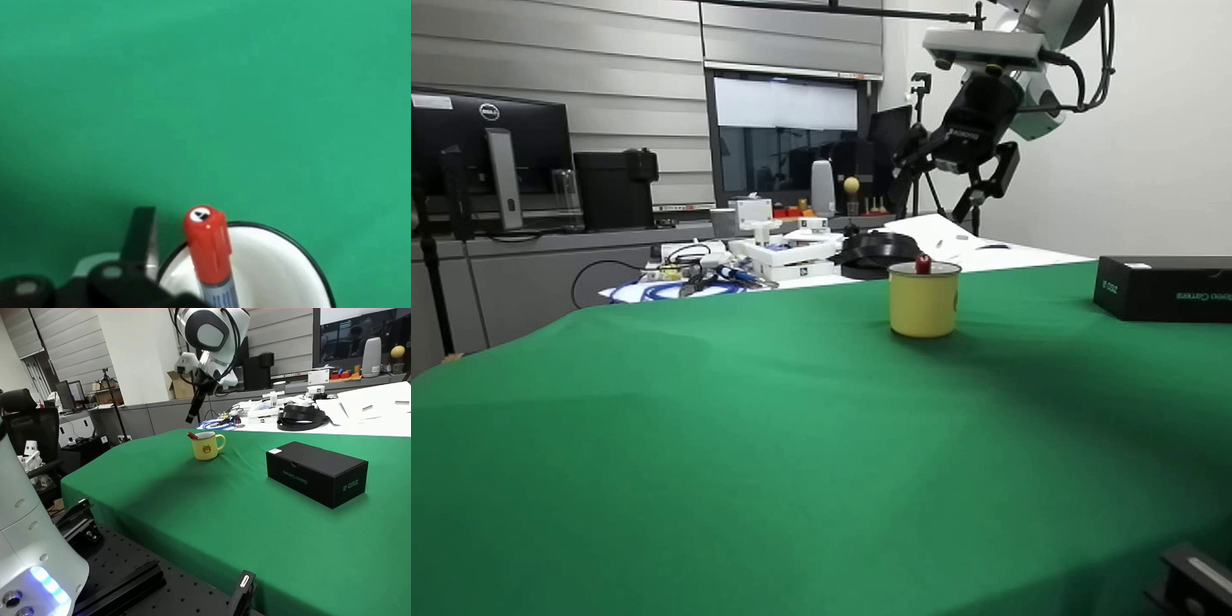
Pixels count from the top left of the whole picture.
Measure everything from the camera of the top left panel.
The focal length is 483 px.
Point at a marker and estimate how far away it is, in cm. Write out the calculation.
Location: (210, 252)
Endpoints: (194, 269), (230, 262)
Size in pixels = √((230 - 194)² + (269 - 262)²) = 37 px
True size ≈ 1.7 cm
Depth = focal length × true size / size in pixels = 483 × 1.7 / 37 = 22.2 cm
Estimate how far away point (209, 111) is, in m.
0.347
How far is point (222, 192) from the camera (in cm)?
33.2
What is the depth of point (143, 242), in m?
0.130
